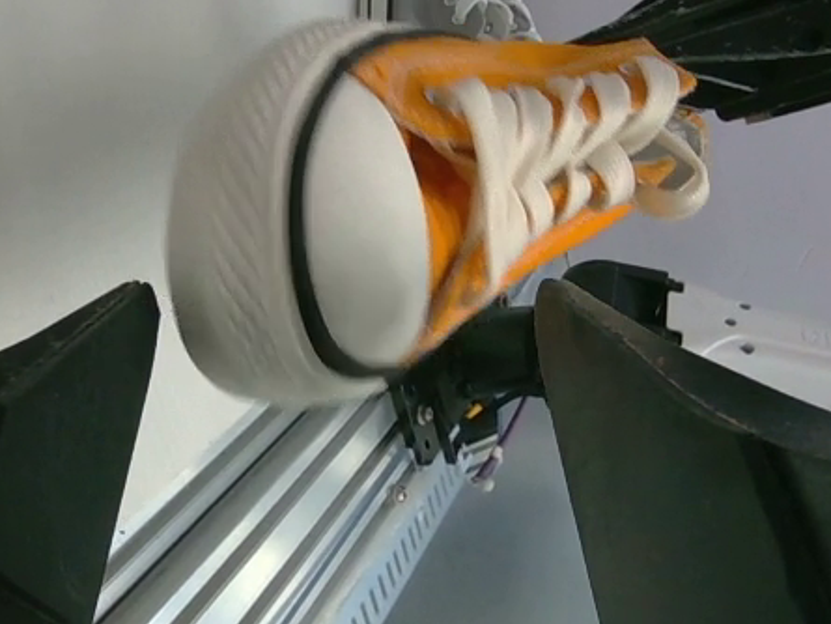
For a viewer looking at a mirror reflection of this photo, which item sits on the right-hand side, the ribbed white toe sole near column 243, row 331 or the sneaker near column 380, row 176?

The ribbed white toe sole

If the ribbed white toe sole and the sneaker traded places, would the sneaker then be on the left or right of the ribbed white toe sole in the photo?

Left

Suppose the photo is turned upside down. Does the ribbed white toe sole end up nearer the bottom than the sneaker?

No

